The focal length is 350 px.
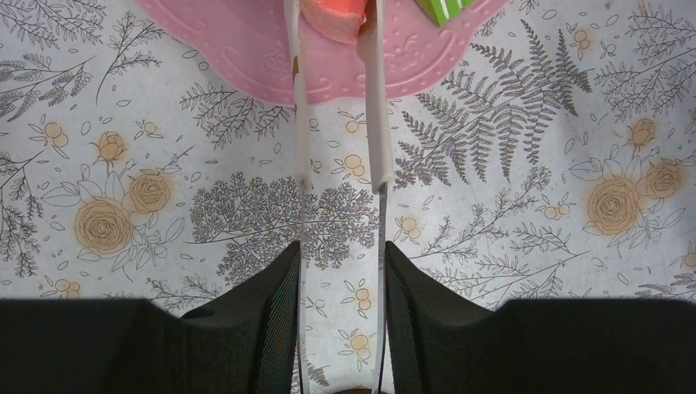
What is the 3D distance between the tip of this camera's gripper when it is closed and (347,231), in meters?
0.10

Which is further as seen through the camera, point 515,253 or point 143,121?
point 515,253

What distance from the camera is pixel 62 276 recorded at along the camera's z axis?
0.803 ft

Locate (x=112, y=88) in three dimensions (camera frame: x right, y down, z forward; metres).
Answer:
(-0.158, -0.075, 0.233)

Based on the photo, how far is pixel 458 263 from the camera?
258 millimetres

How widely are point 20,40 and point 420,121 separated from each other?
26.8 cm

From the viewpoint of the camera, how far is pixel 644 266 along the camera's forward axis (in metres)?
0.27

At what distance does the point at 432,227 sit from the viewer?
0.833ft

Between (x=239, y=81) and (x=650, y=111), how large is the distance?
288 millimetres

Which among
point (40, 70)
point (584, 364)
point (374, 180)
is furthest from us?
point (40, 70)

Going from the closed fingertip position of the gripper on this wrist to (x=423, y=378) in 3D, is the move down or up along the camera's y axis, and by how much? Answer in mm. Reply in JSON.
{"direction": "down", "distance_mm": 20}

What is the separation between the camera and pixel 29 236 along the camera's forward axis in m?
0.24

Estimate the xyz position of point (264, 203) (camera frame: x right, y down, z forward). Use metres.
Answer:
(-0.059, 0.002, 0.246)

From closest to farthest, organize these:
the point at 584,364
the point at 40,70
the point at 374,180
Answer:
the point at 584,364
the point at 374,180
the point at 40,70

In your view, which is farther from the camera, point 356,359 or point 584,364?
point 356,359

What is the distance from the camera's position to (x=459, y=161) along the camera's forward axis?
250 millimetres

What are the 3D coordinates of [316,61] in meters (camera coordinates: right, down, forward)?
(-0.022, -0.091, 0.231)

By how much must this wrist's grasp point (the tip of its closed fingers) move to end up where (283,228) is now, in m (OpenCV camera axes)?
(-0.044, 0.001, 0.099)

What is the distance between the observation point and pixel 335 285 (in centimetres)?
25.5

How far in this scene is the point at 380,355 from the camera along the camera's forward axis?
262 millimetres

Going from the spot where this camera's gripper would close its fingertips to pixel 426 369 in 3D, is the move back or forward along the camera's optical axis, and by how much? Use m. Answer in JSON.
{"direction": "back", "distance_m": 0.076}

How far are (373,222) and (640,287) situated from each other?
0.21 m

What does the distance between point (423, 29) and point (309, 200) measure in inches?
5.40

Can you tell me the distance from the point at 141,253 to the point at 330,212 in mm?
135

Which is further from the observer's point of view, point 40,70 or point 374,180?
point 40,70

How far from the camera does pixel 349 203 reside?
24.9 centimetres

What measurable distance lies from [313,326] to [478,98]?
20.1 centimetres
